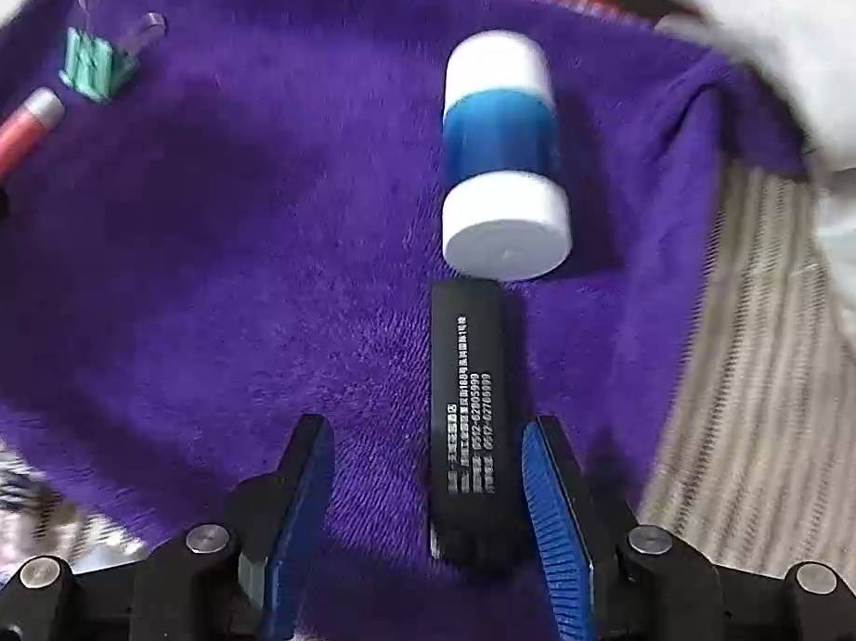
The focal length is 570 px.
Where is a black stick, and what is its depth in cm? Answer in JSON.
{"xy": [472, 424], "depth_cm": 14.2}
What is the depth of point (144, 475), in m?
0.141
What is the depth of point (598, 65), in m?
0.187
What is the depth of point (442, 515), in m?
0.133
